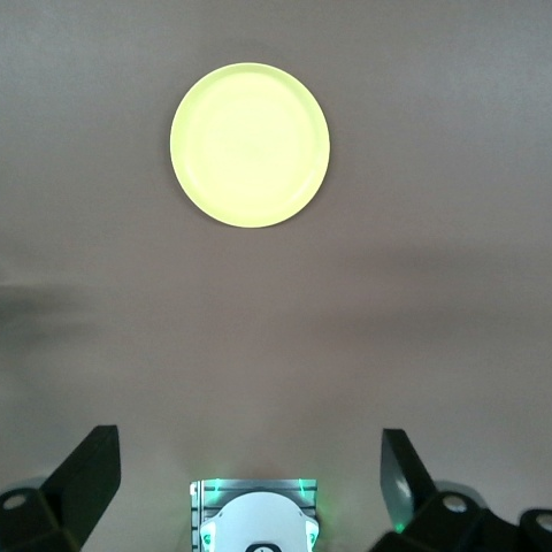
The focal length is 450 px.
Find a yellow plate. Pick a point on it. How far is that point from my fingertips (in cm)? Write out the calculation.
Where the fingertips would meet: at (255, 439), depth ≈ 16.4 cm
Yellow plate: at (250, 143), depth ≈ 52.5 cm
Forward = object depth − fingertip depth = 52.5 − 16.4 = 36.1 cm
Right of the fingertips ≈ -3.0 cm
Down from the fingertips ≈ -21.9 cm
Distance = √(forward² + right² + down²) = √(36.1² + (-3.0)² + (-21.9)²) = 42.3 cm
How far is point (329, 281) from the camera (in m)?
0.587
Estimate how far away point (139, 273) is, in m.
0.567
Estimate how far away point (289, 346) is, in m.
0.612
